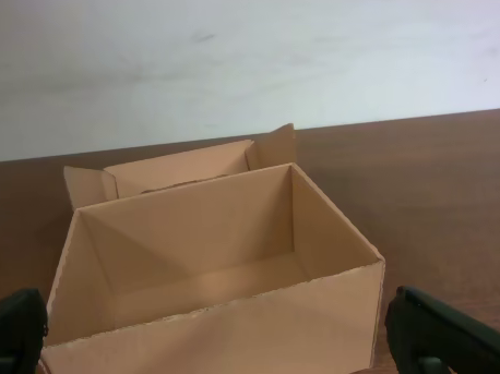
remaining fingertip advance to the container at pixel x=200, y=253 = 199 mm.
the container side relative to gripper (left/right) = Left.
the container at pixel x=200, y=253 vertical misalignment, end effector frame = 139 mm down.
